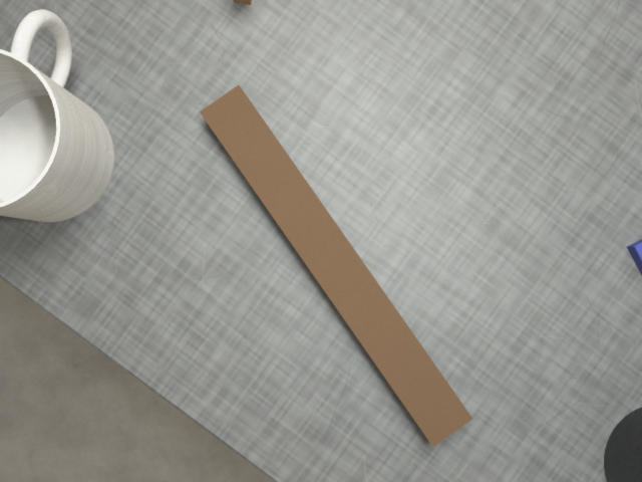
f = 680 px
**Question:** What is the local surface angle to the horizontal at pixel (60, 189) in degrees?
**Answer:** 90

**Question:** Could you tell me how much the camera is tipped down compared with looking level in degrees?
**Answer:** 88

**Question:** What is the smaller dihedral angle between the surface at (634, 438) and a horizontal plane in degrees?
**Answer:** 88

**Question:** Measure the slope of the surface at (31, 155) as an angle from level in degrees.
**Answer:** 0

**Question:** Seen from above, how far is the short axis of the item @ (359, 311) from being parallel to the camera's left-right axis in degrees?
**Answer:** 33

